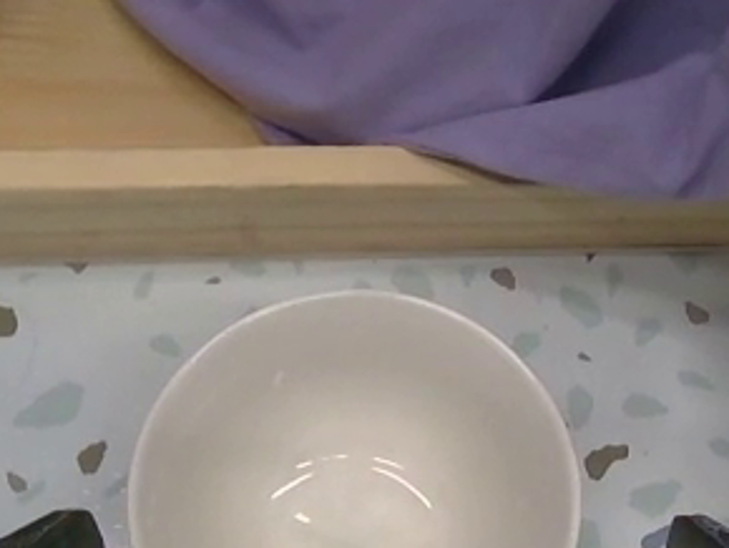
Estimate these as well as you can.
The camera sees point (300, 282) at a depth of 0.375 m.
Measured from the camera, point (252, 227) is 0.357 m away.
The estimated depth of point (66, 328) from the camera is 0.360 m.
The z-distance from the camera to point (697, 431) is 0.358 m.
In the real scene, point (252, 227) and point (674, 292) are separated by 0.168 m, point to point.
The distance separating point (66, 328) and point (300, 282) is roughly 0.086 m.
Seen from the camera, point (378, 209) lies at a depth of 0.351 m.
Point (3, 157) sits 0.330 m from the camera.
